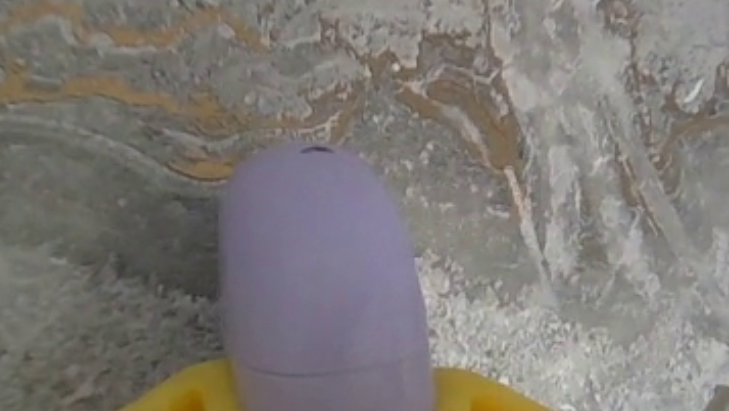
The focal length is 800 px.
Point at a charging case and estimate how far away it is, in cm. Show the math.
Position in the image: (317, 283)
Opposite edges: (236, 378), (426, 340)
Size in pixels = sqrt((426 - 236)**2 + (378 - 340)**2) = 194 px
Physical size ~ 1.9 cm
Distance = focal length * physical size / size in pixels = 800 * 1.9 / 194 = 7.8 cm
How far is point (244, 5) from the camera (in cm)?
13.3
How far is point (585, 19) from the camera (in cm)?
17.4
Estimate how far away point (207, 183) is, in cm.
12.4
